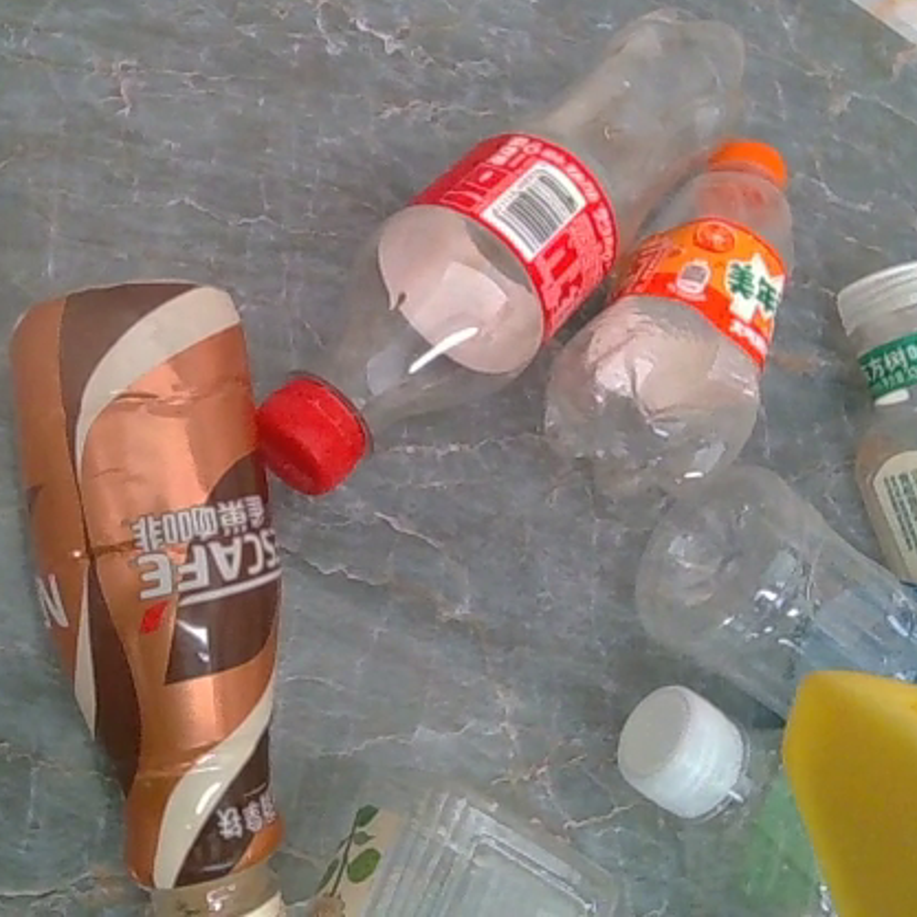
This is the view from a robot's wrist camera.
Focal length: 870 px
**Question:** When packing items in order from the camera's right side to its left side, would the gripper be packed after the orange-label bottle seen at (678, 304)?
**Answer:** yes

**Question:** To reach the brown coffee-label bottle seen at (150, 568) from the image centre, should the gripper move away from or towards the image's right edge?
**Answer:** away from

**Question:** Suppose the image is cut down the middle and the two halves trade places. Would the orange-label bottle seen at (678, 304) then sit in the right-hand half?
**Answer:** no

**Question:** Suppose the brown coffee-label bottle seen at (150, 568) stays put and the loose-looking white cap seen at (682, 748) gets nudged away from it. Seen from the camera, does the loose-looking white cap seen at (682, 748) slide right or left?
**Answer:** right

